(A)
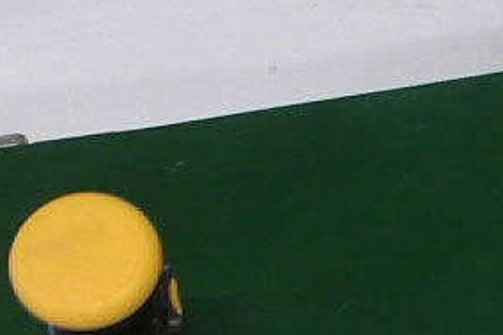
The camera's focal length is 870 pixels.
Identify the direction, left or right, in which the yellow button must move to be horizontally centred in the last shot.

right

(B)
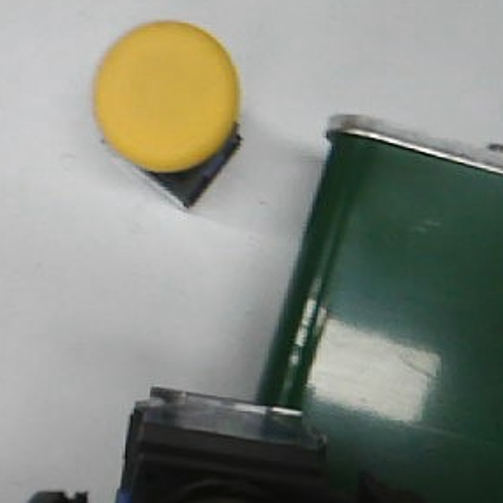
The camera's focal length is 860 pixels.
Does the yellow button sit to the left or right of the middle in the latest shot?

left

